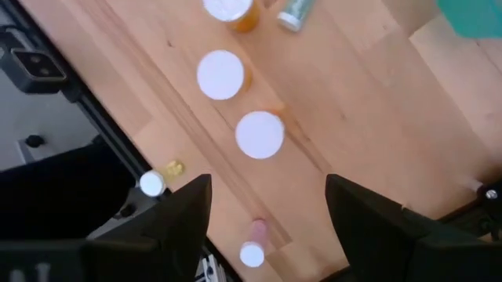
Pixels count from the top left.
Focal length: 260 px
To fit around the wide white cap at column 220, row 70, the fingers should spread 4.4 centimeters.
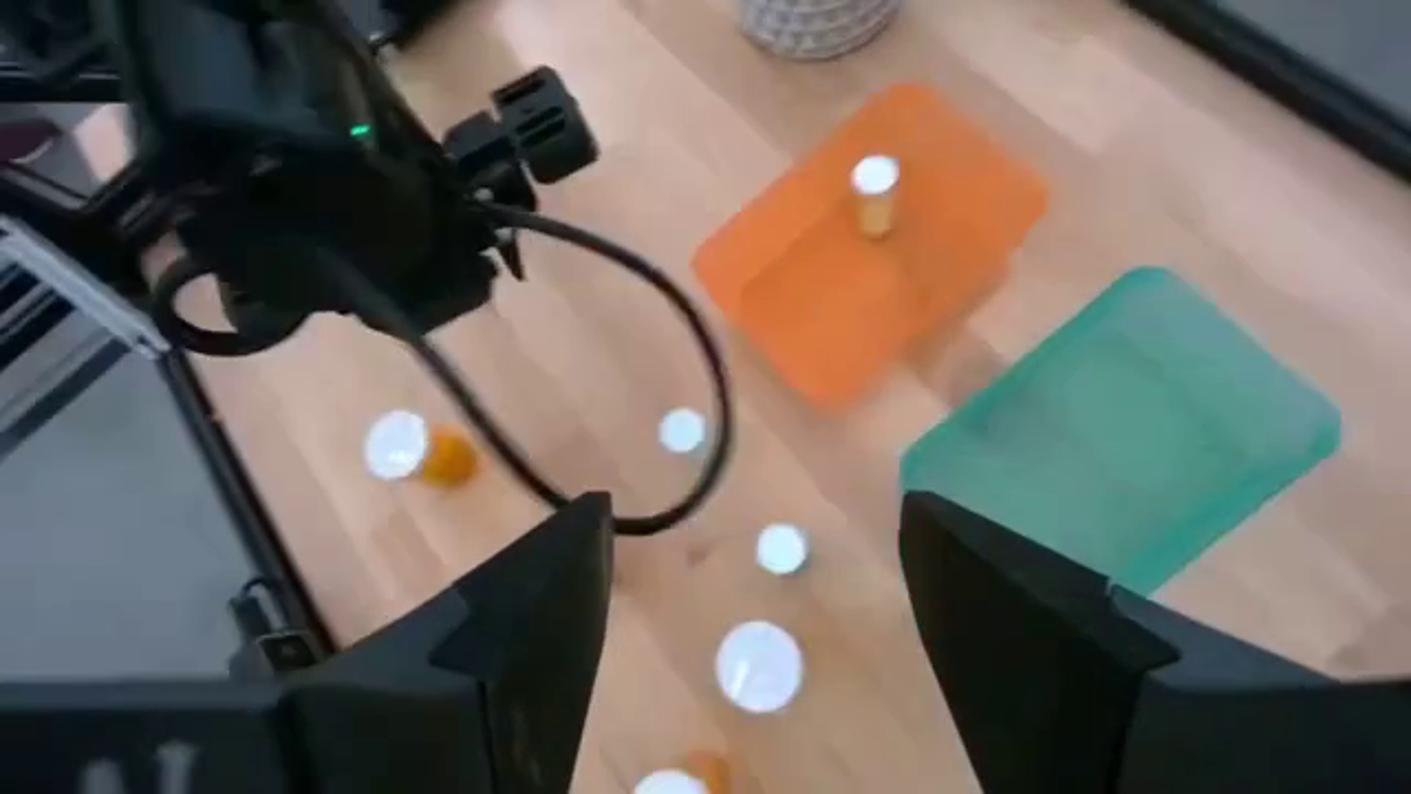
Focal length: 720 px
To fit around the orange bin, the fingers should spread 19.2 centimeters.
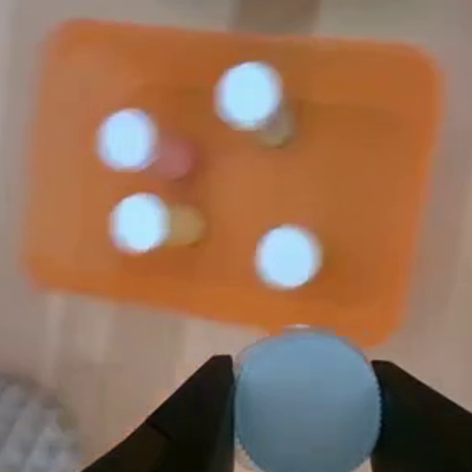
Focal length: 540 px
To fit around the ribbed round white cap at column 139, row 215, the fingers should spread 2.7 centimeters.
